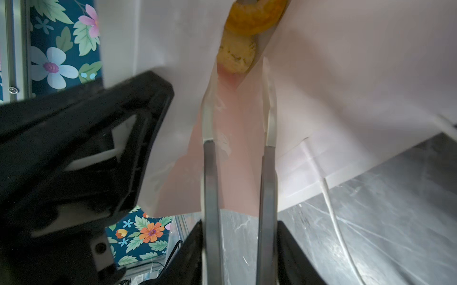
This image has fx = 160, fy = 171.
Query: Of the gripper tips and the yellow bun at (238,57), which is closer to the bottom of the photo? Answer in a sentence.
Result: The gripper tips are closer to the bottom edge than the yellow bun at (238,57).
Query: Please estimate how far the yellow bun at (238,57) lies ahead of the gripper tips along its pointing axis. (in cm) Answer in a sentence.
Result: Looking down the gripper's axis, the fingertips are behind the yellow bun at (238,57) by 17.6 centimetres.
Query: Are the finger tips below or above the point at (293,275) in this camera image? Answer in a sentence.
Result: The finger tips appear above the point at (293,275) in the camera image.
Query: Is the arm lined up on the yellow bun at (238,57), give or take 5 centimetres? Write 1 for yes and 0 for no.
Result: 0
